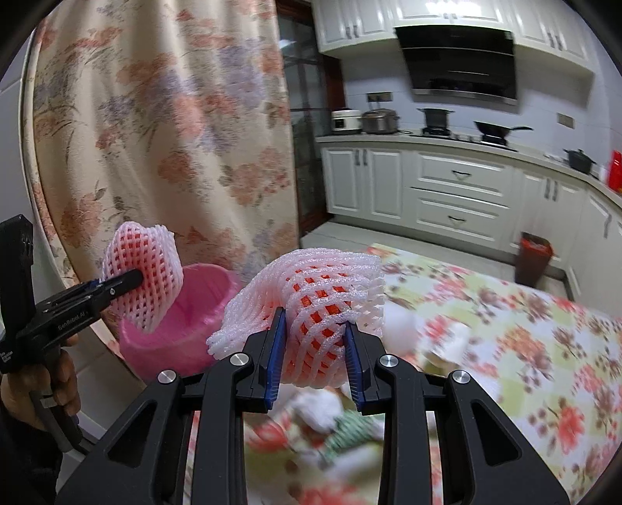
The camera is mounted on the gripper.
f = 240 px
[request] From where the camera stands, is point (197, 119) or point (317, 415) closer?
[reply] point (317, 415)
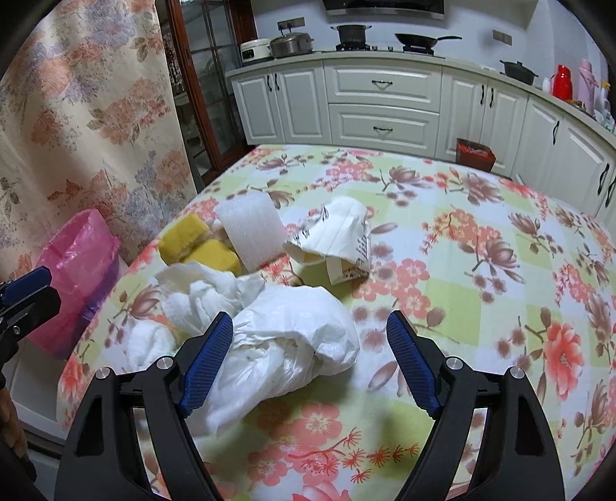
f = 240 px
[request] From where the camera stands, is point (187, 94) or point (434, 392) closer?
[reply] point (434, 392)
